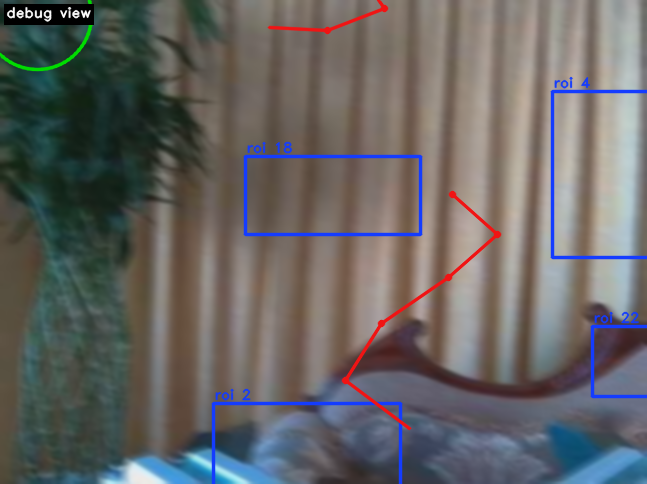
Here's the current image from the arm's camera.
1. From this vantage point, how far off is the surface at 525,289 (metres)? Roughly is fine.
2.3 m or so.
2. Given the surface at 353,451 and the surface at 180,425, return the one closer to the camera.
Closer: the surface at 353,451
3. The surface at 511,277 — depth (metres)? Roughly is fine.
The depth is 2.3 m.
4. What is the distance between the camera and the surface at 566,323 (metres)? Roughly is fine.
The camera is 2.3 m from the surface at 566,323.
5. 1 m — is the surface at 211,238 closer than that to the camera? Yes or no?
no
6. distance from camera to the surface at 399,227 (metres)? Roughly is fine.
That's 2.4 m.
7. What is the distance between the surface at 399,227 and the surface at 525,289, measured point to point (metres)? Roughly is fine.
Roughly 0.6 m in a straight line.
